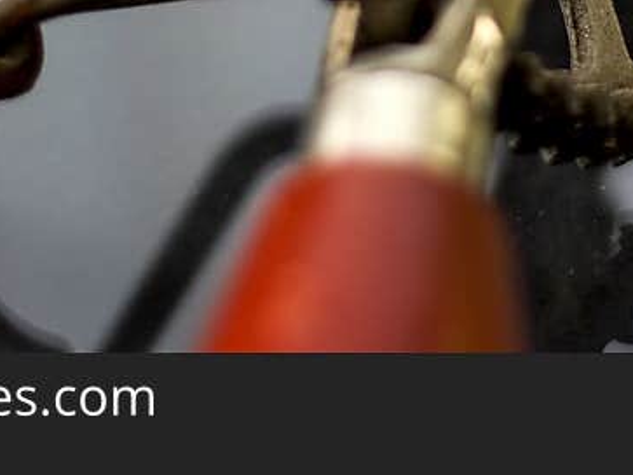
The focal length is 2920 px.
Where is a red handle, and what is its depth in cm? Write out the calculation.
Location: (374, 266)
Edges: (231, 280), (513, 259)
Size in the image = √((513 - 231)² + (280 - 259)²) = 283 px
Physical size ≈ 2.6 cm
Distance from the camera = focal length × physical size / size in the image = 2920 × 2.6 / 283 = 26.8 cm
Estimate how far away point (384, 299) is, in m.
0.26
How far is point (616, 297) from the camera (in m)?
0.35
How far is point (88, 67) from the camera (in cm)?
39.6
